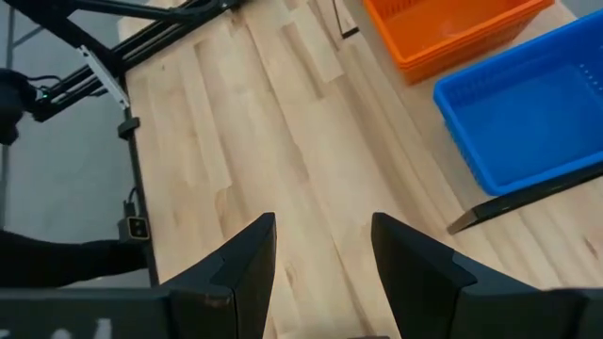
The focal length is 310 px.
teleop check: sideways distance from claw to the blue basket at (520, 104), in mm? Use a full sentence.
The TCP must translate sideways to align with the blue basket at (520, 104), by 217 mm right.

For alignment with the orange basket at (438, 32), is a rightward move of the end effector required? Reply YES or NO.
YES

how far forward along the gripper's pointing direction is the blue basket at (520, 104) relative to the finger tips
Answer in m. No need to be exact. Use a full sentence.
Along the tool axis, the blue basket at (520, 104) sits beyond the tool tip by 0.22 m.

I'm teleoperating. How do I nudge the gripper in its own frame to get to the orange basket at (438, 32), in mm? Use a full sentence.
The TCP reaches the orange basket at (438, 32) after a tool-frame translation of 152 mm right, 84 mm up and 295 mm forward.

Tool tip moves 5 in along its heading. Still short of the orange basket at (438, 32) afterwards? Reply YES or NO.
YES

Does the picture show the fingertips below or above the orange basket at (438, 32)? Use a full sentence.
In the picture, the fingertips are below the orange basket at (438, 32).

